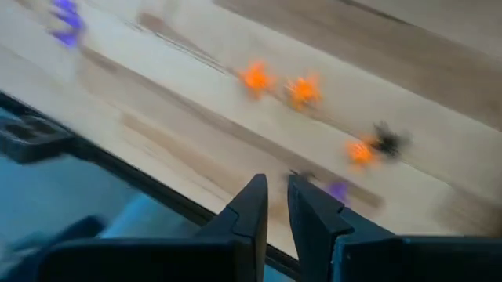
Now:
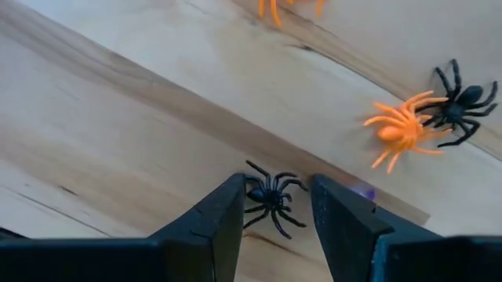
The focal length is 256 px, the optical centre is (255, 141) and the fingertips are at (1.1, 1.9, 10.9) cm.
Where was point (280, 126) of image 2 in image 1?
[303, 152]
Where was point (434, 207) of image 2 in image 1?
[388, 195]
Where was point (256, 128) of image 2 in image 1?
[292, 152]
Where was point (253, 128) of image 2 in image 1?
[290, 152]
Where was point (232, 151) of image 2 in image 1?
[279, 162]
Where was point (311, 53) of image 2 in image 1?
[316, 120]
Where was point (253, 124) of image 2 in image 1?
[290, 151]
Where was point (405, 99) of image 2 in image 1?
[361, 139]
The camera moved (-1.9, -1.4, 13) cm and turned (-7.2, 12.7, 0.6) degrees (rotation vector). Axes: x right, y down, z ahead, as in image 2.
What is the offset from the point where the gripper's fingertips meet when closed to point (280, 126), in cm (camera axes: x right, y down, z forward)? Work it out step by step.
Match in image 1: (303, 152)
Lens distortion: small
Corrected for the turn = (303, 152) rotated by (7.2, -12.7, -0.6) degrees = (246, 120)
Disparity in x = 246 - 280 = -34 px
Pixels from centre = 246 - 255 = -9 px
Depth = (focal length × move right - pixels from centre × move ahead) / disparity = (256 × (-1.9) - (-9) × 13) / (-34) = (-486.4 - (-117)) / (-34) = -369.4 / (-34) = 10.9 cm
Right of the camera = (x - centre x) × depth / focal length = (280 - 255) × 10.9 / 256 = 1.1 cm
Down from the camera = (y - centre y) × depth / focal length = (126 - 141) × 10.9 / 256 = -0.6 cm
From the fingertips = (right, down, depth) - fingertips = (1.1, -0.6, 10.9) - (1.1, 1.9, 10.9) = (0.0, -2.5, 0.0) cm
Between the fingers? no
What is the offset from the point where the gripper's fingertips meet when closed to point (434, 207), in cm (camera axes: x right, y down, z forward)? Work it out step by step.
Match in image 1: (388, 195)
Lens distortion: small
Corrected for the turn = (388, 195) rotated by (7.2, -12.7, -0.6) degrees = (321, 158)
Disparity in x = 321 - 434 = -113 px
Pixels from centre = 321 - 255 = 66 px
Depth = (focal length × move right - pixels from centre × move ahead) / disparity = (256 × (-1.9) - 66 × 13) / (-113) = (-486.4 - 858) / (-113) = -1344.4 / (-113) = 11.9 cm
Right of the camera ≈ 8.5 cm
Down from the camera ≈ 3.1 cm
From the fingertips = (right, down, depth) - fingertips = (8.5, 3.1, 11.9) - (1.1, 1.9, 10.9) = (7.4, 1.2, 1.0) cm
Between the fingers? no
